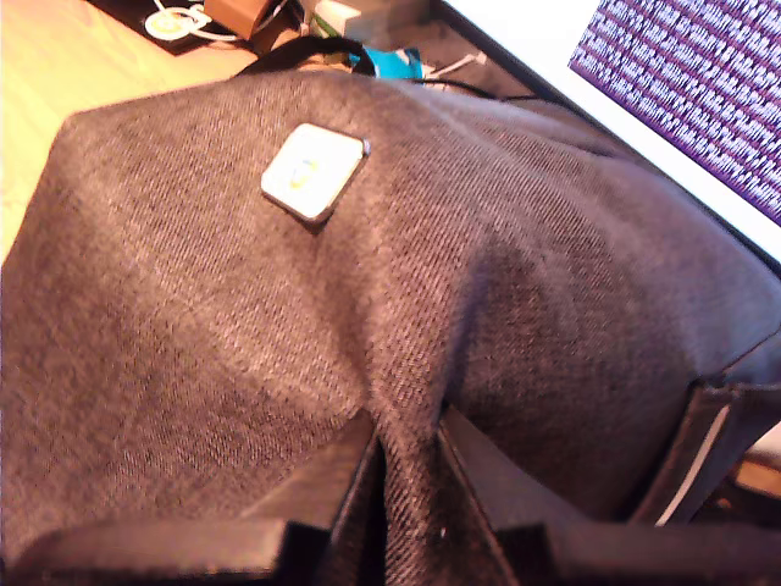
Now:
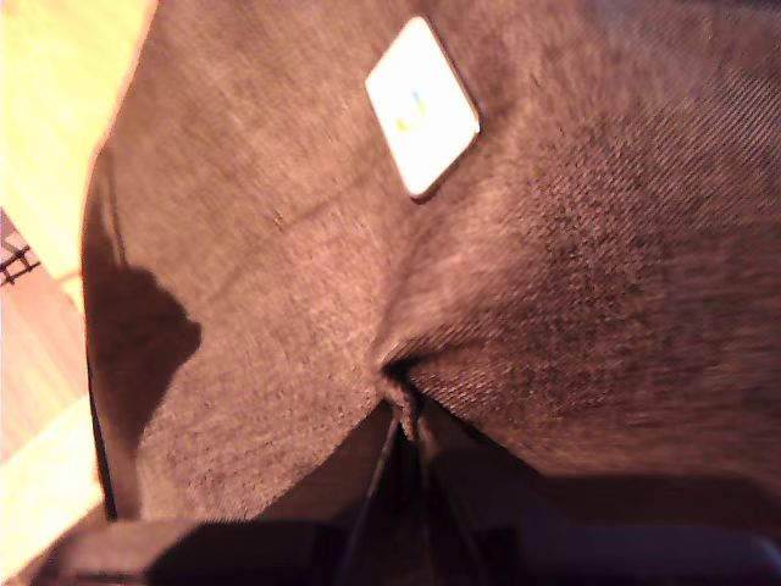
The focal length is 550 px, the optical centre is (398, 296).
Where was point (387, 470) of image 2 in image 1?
on the gripper
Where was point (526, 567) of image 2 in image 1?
on the gripper
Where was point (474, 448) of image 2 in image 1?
on the gripper
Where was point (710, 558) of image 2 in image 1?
on the gripper
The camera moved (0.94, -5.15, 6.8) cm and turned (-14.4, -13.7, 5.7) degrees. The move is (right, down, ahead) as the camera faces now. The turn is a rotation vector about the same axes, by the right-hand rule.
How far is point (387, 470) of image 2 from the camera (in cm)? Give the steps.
In image 1: it moves with the camera, so can't triangulate
Estimated depth ≈ 10.3 cm
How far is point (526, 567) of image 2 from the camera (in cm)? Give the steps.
In image 1: it moves with the camera, so can't triangulate
Estimated depth ≈ 5.3 cm
